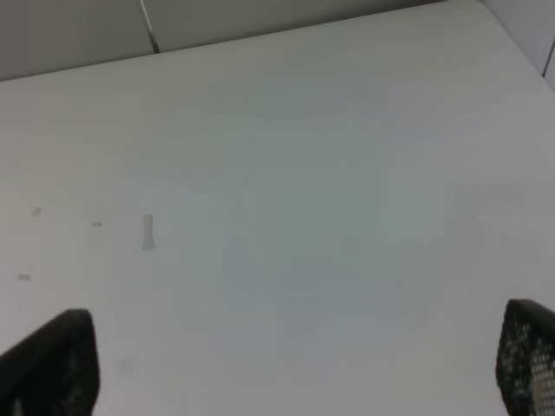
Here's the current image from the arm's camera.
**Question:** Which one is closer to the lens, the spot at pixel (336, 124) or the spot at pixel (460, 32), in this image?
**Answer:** The spot at pixel (336, 124)

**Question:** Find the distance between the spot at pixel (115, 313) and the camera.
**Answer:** 16.6 in

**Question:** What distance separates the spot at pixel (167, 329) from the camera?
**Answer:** 16.1 in

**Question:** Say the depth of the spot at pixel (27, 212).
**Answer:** 19.6 in

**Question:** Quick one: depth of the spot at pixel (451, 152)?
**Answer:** 19.8 in

